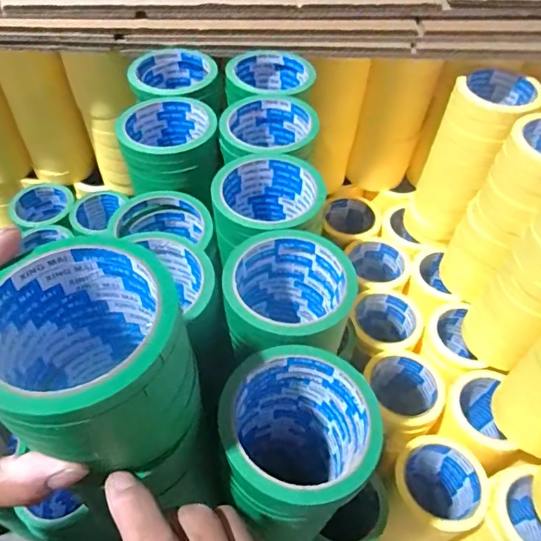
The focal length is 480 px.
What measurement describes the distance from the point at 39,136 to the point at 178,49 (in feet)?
0.898

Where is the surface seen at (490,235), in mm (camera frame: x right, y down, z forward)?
(262, -42, 591)

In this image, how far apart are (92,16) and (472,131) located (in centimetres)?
45.9

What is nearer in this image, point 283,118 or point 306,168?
point 306,168

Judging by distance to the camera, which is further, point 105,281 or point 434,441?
point 434,441

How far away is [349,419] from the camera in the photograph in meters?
0.321

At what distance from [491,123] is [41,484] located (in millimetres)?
566

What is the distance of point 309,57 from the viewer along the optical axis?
56.4 centimetres

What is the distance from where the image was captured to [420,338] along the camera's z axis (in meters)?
0.632

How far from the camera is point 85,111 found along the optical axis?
632 mm

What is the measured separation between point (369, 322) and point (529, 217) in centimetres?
27.3

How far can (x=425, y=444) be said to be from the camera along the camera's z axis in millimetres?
536

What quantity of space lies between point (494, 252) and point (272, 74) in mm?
332

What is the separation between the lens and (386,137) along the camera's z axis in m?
0.709

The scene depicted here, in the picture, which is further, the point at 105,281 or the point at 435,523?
the point at 435,523

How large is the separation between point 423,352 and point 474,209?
0.191 metres

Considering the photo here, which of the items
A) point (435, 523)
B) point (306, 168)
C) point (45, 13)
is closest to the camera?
point (306, 168)

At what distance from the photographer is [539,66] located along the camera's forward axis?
2.049 feet

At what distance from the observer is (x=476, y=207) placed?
61.6cm

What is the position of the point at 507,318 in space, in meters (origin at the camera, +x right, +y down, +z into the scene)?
(0.267, 0.054, 0.558)

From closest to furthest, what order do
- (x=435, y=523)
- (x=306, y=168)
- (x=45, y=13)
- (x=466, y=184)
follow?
(x=306, y=168), (x=435, y=523), (x=45, y=13), (x=466, y=184)

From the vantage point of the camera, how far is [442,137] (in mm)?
643

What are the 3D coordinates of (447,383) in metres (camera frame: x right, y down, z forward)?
(0.214, 0.137, 0.591)
